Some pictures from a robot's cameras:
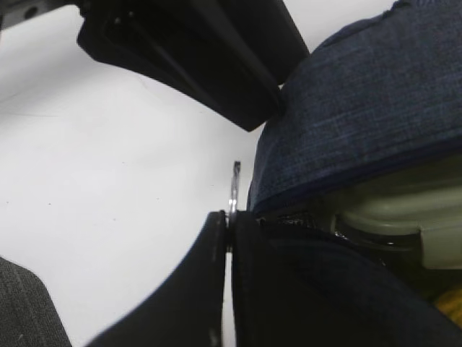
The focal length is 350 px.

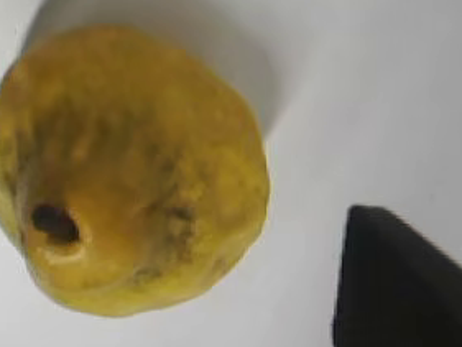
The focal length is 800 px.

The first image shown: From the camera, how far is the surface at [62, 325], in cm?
~25.5 cm.
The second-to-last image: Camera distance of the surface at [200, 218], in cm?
~29.8 cm.
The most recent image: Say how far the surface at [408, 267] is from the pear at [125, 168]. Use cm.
~8.5 cm.
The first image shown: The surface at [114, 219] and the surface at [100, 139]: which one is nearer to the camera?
The surface at [114, 219].
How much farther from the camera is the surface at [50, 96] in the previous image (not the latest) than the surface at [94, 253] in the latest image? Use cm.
21.6 cm.
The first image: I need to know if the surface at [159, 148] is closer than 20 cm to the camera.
No.
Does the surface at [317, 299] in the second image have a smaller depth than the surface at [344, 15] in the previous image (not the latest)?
Yes.
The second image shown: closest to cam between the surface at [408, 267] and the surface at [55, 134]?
The surface at [408, 267].
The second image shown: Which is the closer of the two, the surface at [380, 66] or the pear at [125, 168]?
The pear at [125, 168].
